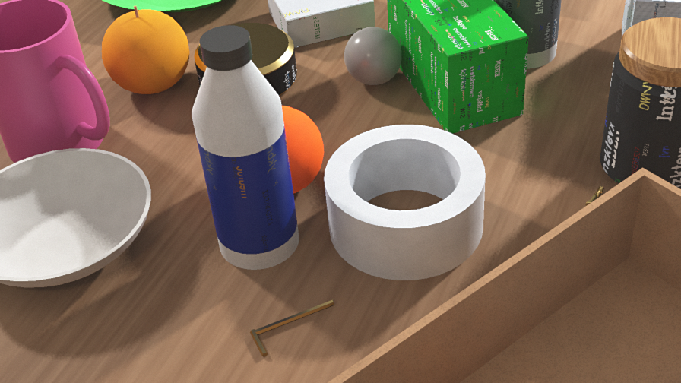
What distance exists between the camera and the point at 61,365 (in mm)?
600

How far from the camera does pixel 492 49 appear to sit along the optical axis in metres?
0.711

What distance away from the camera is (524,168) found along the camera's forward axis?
71.4 cm

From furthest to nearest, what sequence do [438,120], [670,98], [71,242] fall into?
[438,120], [71,242], [670,98]

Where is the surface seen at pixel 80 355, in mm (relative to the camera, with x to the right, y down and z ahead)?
(-166, 104, 605)

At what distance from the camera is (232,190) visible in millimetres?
606

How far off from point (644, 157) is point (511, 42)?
0.133m

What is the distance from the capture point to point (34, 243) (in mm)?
681

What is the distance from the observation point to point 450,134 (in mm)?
673

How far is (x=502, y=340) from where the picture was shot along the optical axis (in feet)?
1.884

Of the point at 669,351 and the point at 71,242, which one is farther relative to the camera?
the point at 71,242

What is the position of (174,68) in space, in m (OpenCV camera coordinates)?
(-0.138, -0.103, 0.792)

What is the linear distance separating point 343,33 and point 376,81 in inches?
3.89

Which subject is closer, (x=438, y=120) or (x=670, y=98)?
(x=670, y=98)

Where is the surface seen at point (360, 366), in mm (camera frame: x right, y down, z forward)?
(10, 90, 489)

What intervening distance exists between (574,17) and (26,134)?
19.26 inches

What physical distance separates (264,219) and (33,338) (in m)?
0.169

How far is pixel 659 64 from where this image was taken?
0.615 meters

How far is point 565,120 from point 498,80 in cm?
6.8

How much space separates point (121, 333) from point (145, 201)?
10.1 cm

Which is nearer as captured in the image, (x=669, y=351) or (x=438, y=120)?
(x=669, y=351)

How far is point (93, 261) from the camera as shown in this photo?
622 mm

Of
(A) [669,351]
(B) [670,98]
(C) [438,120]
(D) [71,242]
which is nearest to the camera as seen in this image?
(A) [669,351]
